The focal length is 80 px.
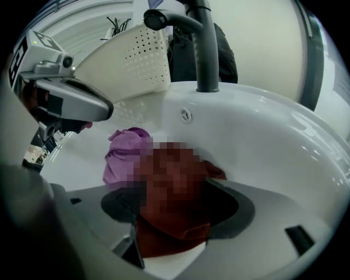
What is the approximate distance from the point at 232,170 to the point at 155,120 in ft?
0.754

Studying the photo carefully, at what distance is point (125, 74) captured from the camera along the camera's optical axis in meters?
0.132

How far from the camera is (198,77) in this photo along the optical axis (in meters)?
0.125

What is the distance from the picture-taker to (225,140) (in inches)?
3.83

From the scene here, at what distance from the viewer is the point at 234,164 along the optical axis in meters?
0.092

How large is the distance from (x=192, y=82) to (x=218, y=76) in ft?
0.332

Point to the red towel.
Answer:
(175,219)

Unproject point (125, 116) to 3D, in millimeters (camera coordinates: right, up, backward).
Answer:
(-188, 84, -282)

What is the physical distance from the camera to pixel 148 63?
0.125 metres

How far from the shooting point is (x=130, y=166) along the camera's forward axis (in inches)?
5.91

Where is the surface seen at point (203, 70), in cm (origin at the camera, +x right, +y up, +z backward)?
(4.9, 11.6, -11.3)

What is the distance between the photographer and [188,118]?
140 mm

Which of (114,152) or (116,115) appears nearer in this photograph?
(114,152)

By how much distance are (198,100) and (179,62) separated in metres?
0.335

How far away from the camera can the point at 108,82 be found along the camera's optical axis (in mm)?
136

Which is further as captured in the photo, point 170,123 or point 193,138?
point 170,123

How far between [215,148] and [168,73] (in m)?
0.180

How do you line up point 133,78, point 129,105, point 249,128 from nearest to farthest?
point 249,128 → point 133,78 → point 129,105
